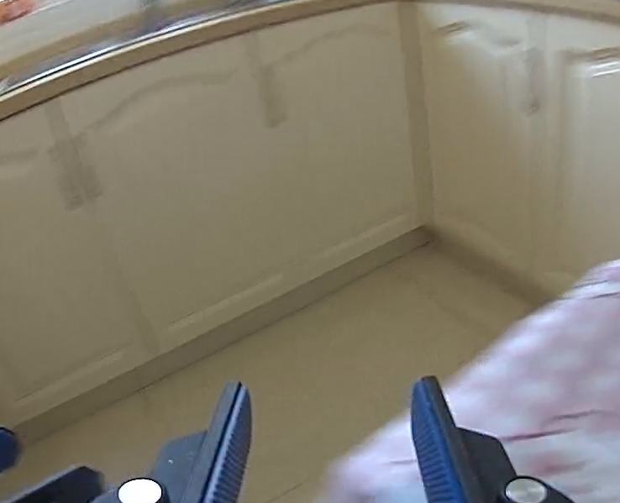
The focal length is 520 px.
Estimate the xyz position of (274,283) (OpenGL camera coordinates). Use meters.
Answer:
(-0.092, -0.082, -1.333)

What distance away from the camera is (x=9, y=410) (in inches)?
41.84

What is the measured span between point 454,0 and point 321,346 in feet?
2.938

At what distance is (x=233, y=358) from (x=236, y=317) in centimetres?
10.6

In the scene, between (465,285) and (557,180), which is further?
(465,285)

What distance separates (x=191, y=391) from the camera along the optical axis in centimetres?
122.4

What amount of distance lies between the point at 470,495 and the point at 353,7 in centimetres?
121.6

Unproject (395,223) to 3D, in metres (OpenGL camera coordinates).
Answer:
(0.243, 0.080, -1.467)

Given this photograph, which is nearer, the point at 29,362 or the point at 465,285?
the point at 29,362

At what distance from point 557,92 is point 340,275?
2.512 ft

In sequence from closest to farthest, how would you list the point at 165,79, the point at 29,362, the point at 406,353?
the point at 165,79, the point at 29,362, the point at 406,353

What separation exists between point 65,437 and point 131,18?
1.186 m

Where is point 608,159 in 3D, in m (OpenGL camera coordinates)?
(0.575, 0.183, -0.873)

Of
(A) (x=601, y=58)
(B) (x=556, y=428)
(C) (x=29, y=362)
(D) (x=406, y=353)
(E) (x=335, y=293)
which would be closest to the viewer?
(B) (x=556, y=428)

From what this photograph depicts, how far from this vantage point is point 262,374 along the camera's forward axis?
1.237 meters

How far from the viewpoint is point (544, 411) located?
8.03 inches

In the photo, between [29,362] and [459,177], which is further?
[459,177]

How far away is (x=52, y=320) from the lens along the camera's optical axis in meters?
1.048

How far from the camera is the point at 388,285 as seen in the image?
143.9cm

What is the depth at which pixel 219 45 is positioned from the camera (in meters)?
1.000

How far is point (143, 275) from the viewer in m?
1.128

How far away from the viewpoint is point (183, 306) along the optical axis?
121.8 centimetres

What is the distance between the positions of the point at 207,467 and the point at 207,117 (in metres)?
1.040
